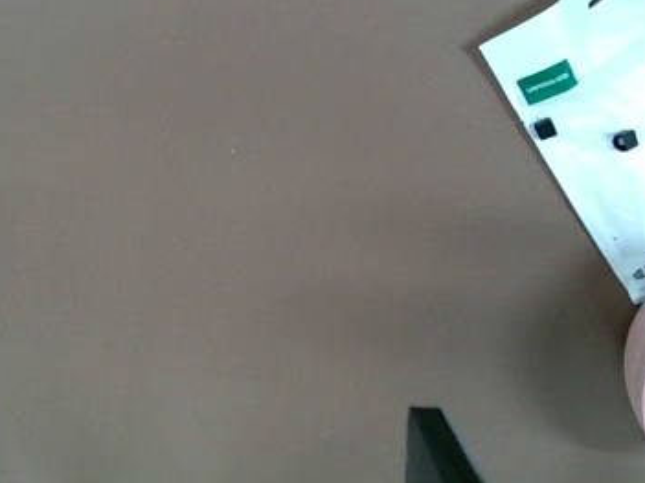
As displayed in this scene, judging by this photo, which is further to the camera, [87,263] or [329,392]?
[329,392]

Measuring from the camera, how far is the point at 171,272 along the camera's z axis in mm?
592

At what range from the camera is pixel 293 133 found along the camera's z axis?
0.563 meters

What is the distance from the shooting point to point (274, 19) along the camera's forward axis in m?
0.531

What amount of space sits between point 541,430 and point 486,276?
0.524 feet

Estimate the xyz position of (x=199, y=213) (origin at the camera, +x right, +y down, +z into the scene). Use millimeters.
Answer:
(-101, -23, 578)

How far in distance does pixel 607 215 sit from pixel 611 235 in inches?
0.72

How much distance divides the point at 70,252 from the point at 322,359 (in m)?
0.233

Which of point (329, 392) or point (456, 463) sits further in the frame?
point (329, 392)

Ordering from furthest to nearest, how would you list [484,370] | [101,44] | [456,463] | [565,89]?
[484,370], [565,89], [101,44], [456,463]

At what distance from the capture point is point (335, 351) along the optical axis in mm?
631

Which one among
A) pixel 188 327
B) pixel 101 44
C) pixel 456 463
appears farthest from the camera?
pixel 188 327

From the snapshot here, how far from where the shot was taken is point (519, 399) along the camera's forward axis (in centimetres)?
66.3

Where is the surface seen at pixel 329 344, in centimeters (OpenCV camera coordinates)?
(0.5, 8.7, 62.8)

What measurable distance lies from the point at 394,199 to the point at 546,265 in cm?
14.3

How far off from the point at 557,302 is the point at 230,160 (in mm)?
303

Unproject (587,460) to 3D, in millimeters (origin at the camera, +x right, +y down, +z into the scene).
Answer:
(236, 195, 690)

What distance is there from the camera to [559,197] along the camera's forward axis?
0.603 m

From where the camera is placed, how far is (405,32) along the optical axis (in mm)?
545

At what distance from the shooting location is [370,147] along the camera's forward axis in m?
0.573

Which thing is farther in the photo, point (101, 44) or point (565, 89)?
point (565, 89)

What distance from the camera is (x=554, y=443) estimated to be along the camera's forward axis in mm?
681

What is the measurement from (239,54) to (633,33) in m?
0.304
